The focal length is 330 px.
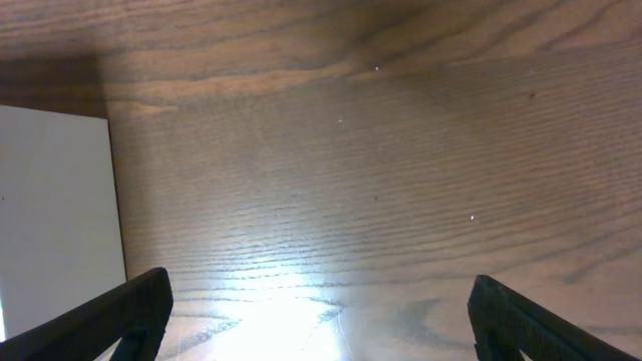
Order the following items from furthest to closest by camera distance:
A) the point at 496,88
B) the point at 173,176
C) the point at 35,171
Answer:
the point at 173,176 → the point at 496,88 → the point at 35,171

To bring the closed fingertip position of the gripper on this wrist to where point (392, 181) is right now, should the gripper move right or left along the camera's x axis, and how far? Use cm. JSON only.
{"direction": "right", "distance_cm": 5.9}

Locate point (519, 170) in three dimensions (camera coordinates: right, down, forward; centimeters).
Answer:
(15.5, -0.6, 24.9)

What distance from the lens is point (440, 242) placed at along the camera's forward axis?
258mm

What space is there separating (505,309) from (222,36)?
26.0 cm

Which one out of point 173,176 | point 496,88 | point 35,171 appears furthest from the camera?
point 173,176

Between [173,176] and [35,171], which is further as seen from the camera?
[173,176]

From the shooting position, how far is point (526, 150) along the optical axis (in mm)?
248

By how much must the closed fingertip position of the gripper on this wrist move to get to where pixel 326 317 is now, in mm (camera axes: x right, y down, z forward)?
(7, 80, 174)

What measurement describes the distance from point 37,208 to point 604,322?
0.411 metres

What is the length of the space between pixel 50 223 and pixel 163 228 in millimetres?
80

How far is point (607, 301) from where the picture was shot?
0.252 meters

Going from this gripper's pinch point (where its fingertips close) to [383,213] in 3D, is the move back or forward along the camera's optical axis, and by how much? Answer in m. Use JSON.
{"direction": "forward", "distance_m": 0.165}

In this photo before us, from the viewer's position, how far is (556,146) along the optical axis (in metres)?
0.246

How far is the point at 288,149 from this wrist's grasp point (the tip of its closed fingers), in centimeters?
17.7

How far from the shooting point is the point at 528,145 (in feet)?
0.812

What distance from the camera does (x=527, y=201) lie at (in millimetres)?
251

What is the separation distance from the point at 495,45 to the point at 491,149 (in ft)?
0.257

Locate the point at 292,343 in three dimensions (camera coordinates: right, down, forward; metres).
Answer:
(-0.022, 0.138, 0.273)

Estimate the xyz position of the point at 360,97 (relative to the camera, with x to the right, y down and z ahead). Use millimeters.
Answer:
(33, -63, 253)

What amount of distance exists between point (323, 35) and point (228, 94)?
8.8cm

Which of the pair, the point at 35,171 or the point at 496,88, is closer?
the point at 35,171

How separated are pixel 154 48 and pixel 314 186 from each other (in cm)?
17.0

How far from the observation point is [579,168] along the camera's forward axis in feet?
0.807

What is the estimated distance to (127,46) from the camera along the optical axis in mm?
263

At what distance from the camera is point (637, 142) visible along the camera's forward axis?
0.242m
